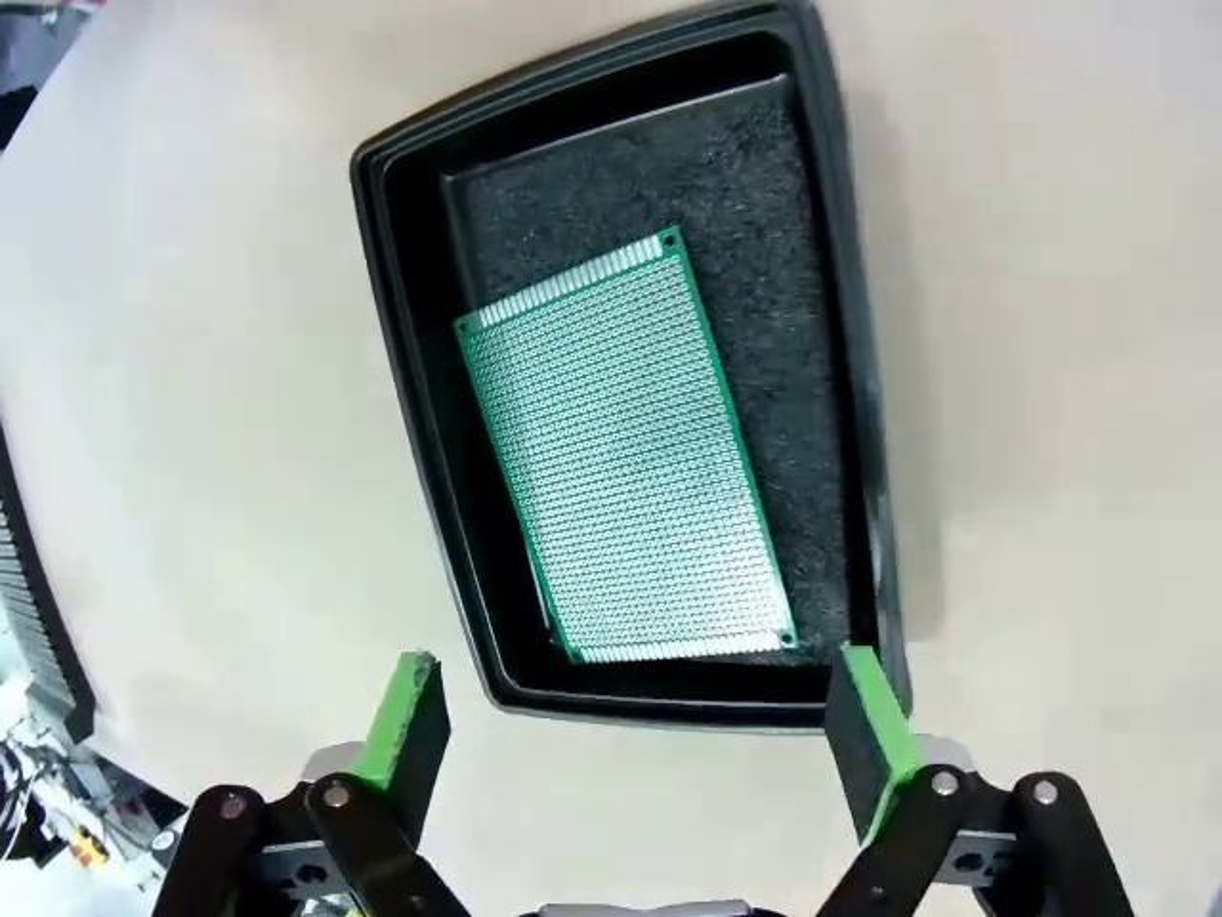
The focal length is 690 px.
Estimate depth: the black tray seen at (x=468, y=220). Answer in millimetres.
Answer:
198 millimetres.
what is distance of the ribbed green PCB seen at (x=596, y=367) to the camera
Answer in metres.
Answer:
0.191 metres.
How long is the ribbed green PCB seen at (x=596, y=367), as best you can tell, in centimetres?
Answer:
12.0 centimetres.
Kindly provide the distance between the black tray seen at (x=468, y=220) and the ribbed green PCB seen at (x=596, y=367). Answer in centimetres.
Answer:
6.3 centimetres.
